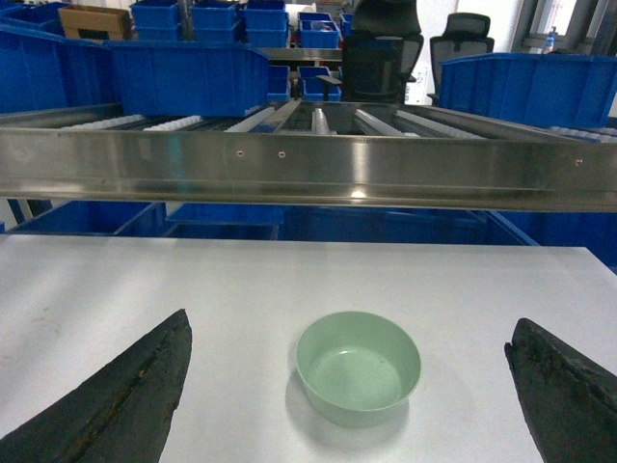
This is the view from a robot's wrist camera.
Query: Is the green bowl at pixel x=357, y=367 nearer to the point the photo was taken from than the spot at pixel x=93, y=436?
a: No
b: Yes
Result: a
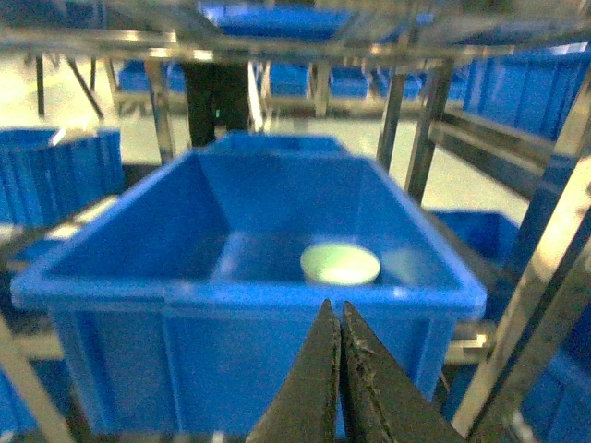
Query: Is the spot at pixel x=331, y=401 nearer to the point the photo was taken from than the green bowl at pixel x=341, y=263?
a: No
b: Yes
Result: b
